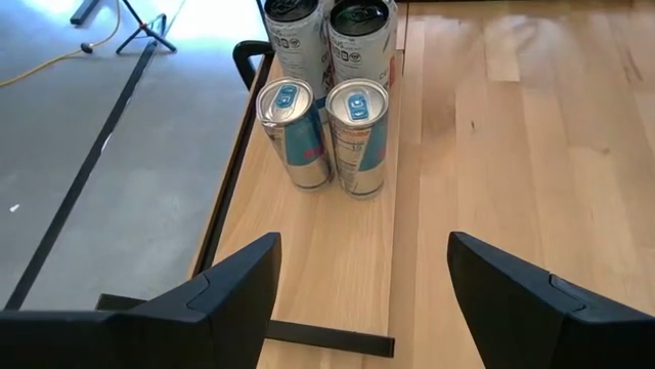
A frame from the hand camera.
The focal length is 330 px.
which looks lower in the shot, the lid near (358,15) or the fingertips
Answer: The fingertips are lower in the shot.
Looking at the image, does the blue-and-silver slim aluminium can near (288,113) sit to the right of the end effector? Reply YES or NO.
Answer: NO
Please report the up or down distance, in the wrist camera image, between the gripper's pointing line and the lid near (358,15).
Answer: Moving 100 millimeters up aligns it.
